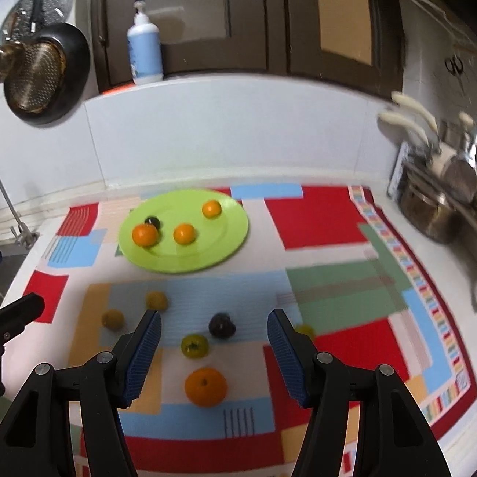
**Question:** the green fruit at x=195, y=345, width
(Unit: centimetres) No need to be exact.
**Answer:** 3 cm

**Question:** Quick check: how far is the dark fruit at x=152, y=221 from the green plate at x=226, y=242 (centimetres)? No need to be exact.
**Answer:** 13 cm

**Question:** Give me the range from the camera to the dark fruit at x=152, y=221. (Unit: centimetres) No need to be exact.
**Answer:** 37 cm

**Question:** The dark plum at x=221, y=325 or the green plate at x=226, y=242: which one is farther away from the camera?
**Answer:** The green plate

